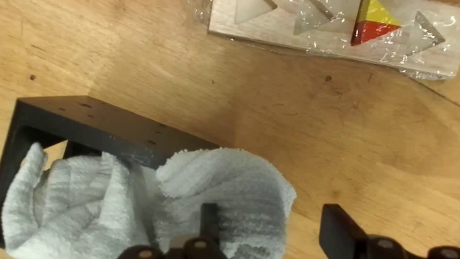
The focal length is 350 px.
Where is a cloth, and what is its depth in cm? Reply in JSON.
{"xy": [230, 178], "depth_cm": 17.5}
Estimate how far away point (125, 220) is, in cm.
17.7
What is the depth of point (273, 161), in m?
0.323
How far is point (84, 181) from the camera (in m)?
0.203
